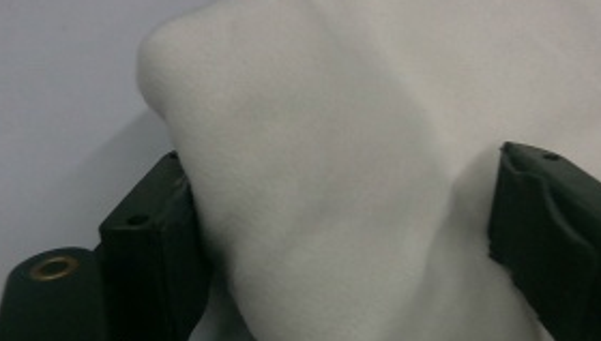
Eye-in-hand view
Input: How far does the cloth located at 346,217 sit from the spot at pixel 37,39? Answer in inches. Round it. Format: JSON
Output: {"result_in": 4}
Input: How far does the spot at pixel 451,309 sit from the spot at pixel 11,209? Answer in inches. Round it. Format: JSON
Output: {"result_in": 4}
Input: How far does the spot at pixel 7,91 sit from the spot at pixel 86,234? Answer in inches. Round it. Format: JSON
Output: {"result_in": 2}
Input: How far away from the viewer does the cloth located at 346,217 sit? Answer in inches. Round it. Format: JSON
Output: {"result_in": 3}
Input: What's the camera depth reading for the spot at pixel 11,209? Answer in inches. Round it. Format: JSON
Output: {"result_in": 4}
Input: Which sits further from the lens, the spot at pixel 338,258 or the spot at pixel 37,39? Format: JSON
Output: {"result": "spot at pixel 37,39"}
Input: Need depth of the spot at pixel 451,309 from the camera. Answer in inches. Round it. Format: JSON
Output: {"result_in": 3}
